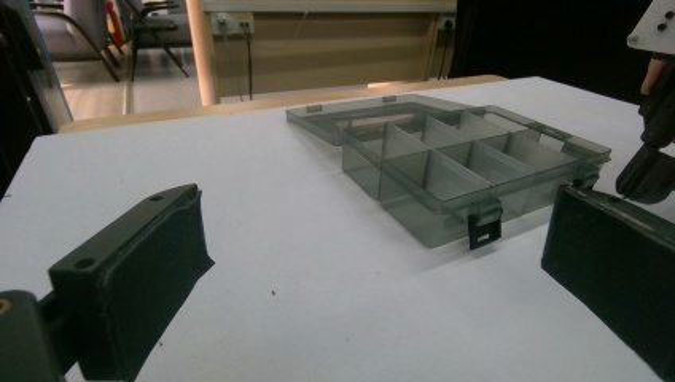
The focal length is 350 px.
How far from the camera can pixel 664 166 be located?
0.25 meters

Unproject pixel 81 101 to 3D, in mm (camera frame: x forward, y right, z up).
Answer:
(2496, -1862, 660)

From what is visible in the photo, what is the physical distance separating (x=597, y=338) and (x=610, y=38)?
3.825 ft

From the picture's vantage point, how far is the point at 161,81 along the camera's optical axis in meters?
2.95

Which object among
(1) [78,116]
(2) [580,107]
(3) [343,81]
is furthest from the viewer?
(1) [78,116]

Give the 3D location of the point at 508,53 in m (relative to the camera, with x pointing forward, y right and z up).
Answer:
(1.336, 0.666, 0.538)

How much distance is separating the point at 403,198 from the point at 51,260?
23.6 centimetres

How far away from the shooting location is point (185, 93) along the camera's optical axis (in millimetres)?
2703

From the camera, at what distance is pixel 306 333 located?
0.18 meters

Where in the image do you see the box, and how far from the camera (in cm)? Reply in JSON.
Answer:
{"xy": [433, 212], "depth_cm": 21.8}

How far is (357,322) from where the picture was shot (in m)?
0.19

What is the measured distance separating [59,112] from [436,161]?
1.73 metres

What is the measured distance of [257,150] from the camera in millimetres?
358

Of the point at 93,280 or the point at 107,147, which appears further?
the point at 107,147

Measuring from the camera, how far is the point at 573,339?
188 millimetres

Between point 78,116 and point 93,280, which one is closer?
point 93,280

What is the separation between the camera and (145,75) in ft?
10.15

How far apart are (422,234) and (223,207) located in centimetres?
15.4
